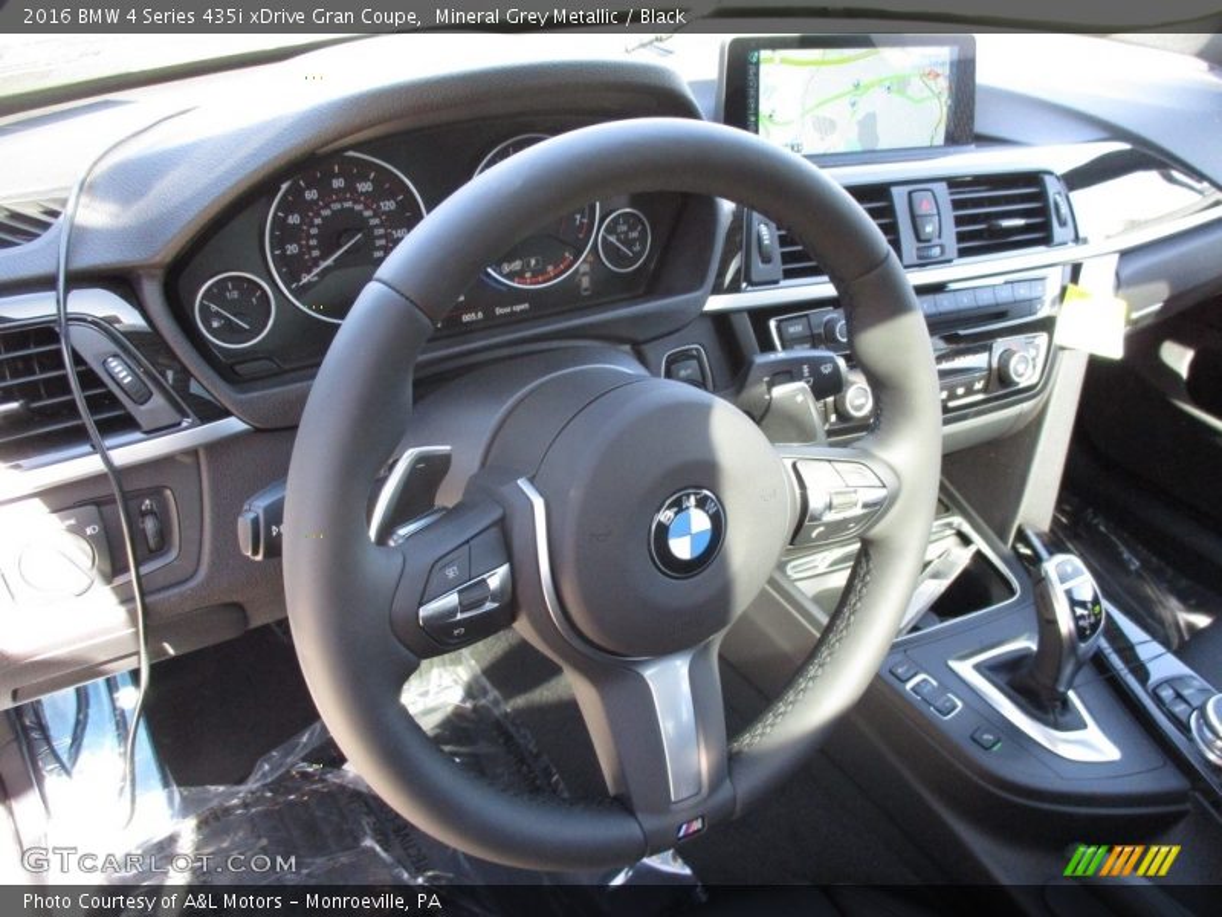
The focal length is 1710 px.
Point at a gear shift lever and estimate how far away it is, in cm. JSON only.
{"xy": [1060, 631], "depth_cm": 114.3}
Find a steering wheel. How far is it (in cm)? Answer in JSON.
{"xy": [602, 517], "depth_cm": 86.0}
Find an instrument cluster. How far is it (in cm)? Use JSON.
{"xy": [379, 205], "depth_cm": 98.8}
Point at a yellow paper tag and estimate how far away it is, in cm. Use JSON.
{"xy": [1092, 323], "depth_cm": 130.1}
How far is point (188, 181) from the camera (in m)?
0.923
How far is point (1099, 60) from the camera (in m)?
1.527
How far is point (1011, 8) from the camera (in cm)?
144.5
